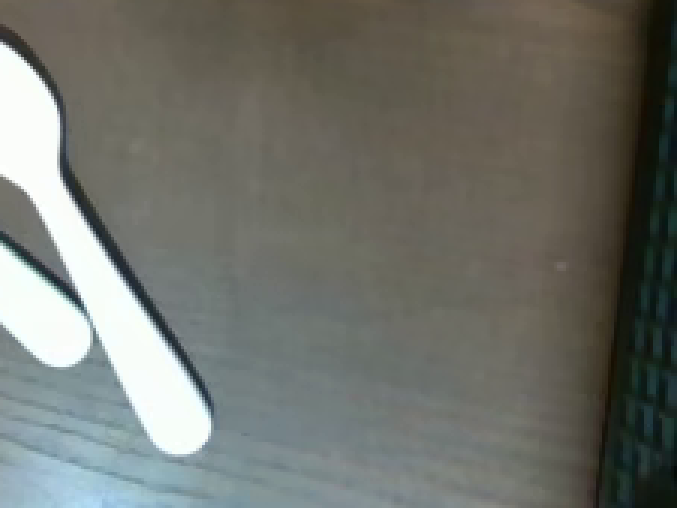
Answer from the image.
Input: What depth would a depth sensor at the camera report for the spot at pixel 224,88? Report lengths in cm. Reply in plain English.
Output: It's roughly 33.9 centimeters from the lens.
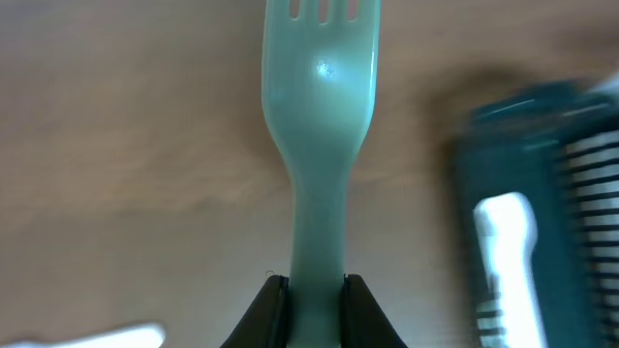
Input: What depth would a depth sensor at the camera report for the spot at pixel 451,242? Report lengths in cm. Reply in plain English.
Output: It's roughly 30.7 centimeters from the lens.
